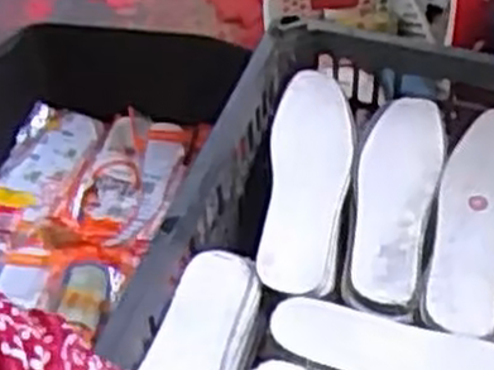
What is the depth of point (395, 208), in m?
0.807
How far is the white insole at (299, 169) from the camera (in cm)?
82.6
